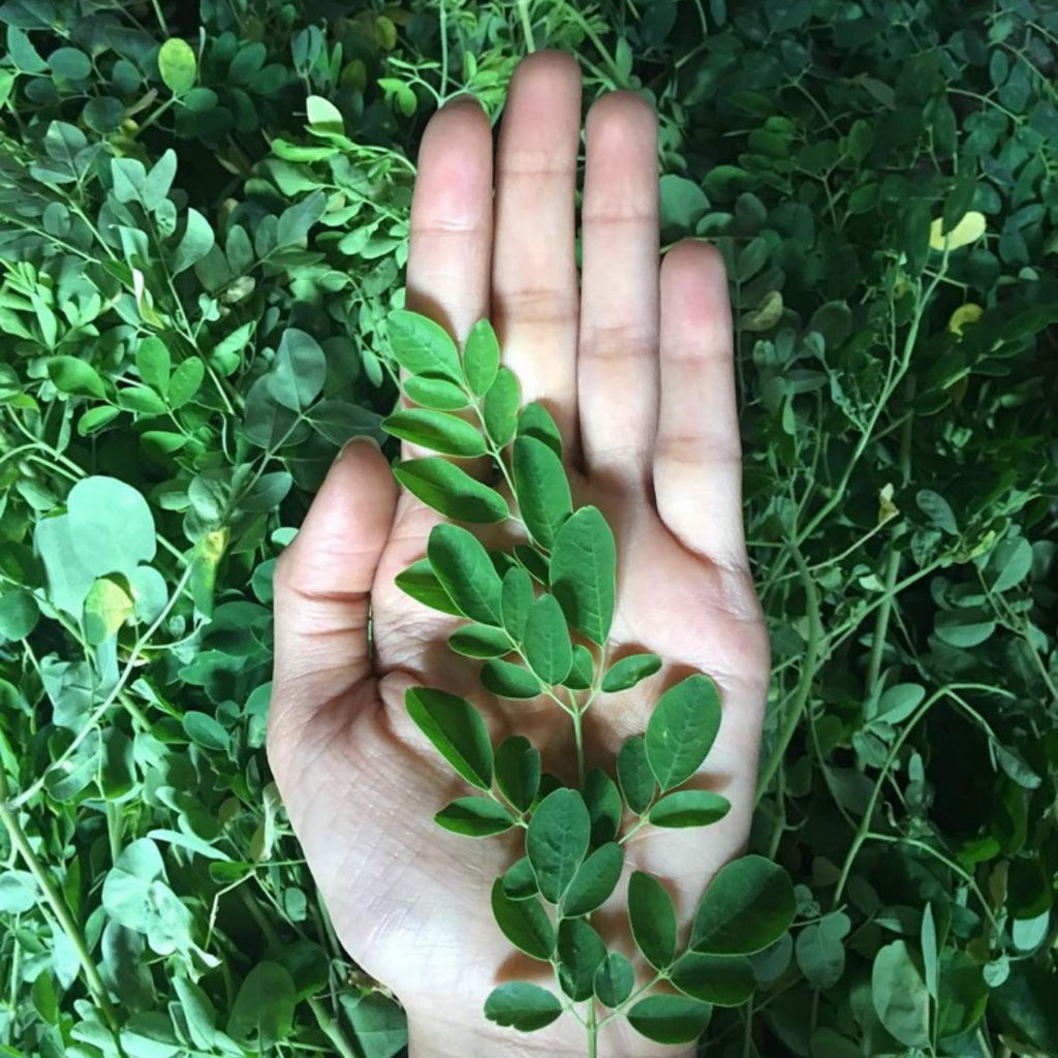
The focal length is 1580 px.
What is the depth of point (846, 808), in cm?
34.5
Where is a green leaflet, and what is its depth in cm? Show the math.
Location: (585, 572)
Endpoints: (581, 508), (592, 642)
Apparent size = √((592 − 581)² + (642 − 508)²) = 134 px
Actual size ≈ 2.5 cm
Distance = focal length × actual size / apparent size = 1580 × 2.5 / 134 = 29.5 cm
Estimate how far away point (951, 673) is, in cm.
35.2
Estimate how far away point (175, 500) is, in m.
0.329
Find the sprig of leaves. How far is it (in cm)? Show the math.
Location: (557, 663)
Endpoints: (430, 319), (673, 1039)
Apparent size = √((673 − 430)² + (1039 − 319)²) = 760 px
Actual size ≈ 14.0 cm
Distance = focal length × actual size / apparent size = 1580 × 14.0 / 760 = 29.1 cm
